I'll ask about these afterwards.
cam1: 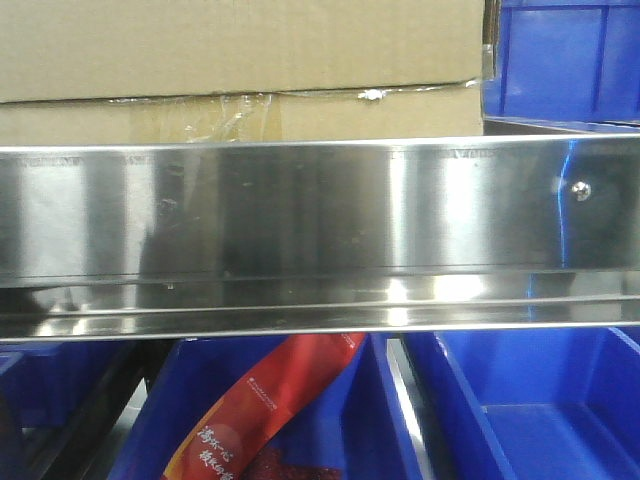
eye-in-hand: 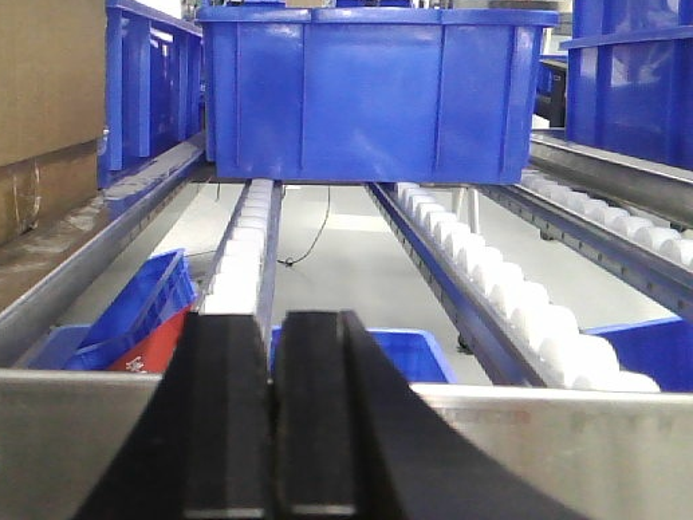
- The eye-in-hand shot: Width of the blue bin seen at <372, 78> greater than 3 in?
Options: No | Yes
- Yes
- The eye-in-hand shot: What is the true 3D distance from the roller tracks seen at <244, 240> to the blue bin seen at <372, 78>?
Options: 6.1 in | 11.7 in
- 11.7 in
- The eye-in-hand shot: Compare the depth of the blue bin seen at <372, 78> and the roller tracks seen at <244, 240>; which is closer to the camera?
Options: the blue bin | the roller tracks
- the roller tracks
